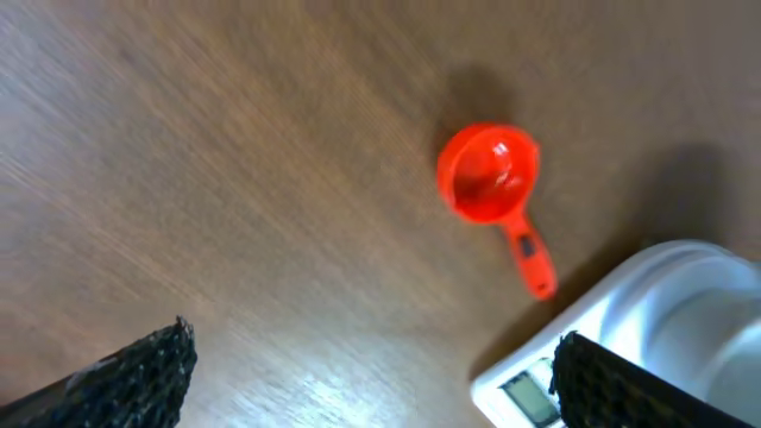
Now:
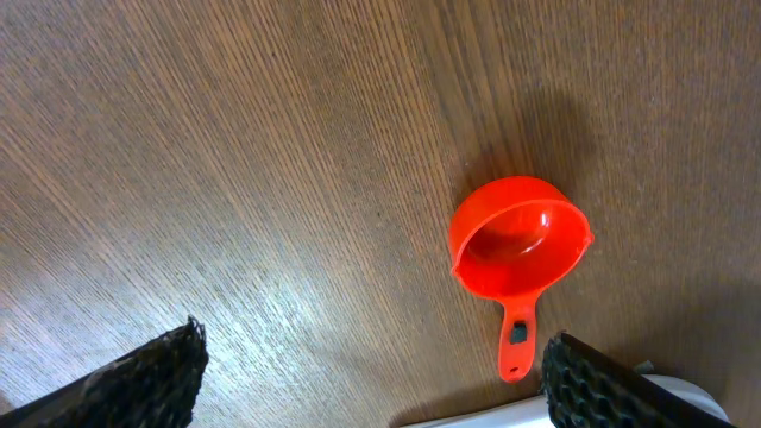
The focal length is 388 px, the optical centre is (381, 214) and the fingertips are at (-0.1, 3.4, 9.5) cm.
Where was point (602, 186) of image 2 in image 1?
[531, 116]
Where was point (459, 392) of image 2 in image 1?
[510, 325]
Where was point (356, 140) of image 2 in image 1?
[348, 151]
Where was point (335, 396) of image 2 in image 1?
[414, 368]
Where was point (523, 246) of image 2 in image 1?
[496, 178]
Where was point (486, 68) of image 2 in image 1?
[413, 70]
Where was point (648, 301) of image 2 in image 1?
[616, 187]
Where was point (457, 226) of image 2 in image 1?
[440, 180]
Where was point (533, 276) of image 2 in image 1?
[512, 194]
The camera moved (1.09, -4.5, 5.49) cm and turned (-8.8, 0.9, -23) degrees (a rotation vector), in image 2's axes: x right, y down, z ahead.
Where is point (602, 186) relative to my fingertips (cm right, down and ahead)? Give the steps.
Match in image 1: (531, 116)
Lens distortion: small
Corrected for the turn = (531, 116) rotated by (8.8, -0.9, 23) degrees = (569, 121)
Shift in y = 121 - 186 = -65 px
Pixels from centre = 121 - 214 = -93 px
Depth = (focal length * move down - pixels from centre * move ahead) / shift = (388 * (-4.5) - (-93) * 5.49) / (-65) = (-1746 - (-510.57)) / (-65) = -1235.43 / (-65) = 19.0 cm
Right of the camera = (x - centre x) * depth / focal length = (602 - 381) * 19.0 / 388 = 10.8 cm
Down from the camera = (y - centre y) * depth / focal length = (186 - 214) * 19.0 / 388 = -1.4 cm
From the fingertips = (right, down, depth) - fingertips = (10.8, -1.4, 19.0) - (-0.1, 3.4, 9.5) = (10.9, -4.8, 9.5) cm
If I closed now, would that point be between the fingertips? no
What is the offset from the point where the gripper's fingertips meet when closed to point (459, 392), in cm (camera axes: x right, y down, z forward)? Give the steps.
Match in image 1: (510, 325)
Lens distortion: small
Corrected for the turn = (510, 325) rotated by (8.8, -0.9, 23) degrees = (459, 302)
Shift in y = 302 - 392 = -90 px
Pixels from centre = 302 - 214 = 88 px
Depth = (focal length * move down - pixels from centre * move ahead) / shift = (388 * (-4.5) - 88 * 5.49) / (-90) = (-1746 - 483.12) / (-90) = -2229.12 / (-90) = 24.8 cm
Right of the camera ≈ 5.1 cm
Down from the camera ≈ 11.5 cm
From the fingertips = (right, down, depth) - fingertips = (5.1, 11.5, 24.8) - (-0.1, 3.4, 9.5) = (5.2, 8.1, 15.3) cm
If I closed now, would that point be between the fingertips? no
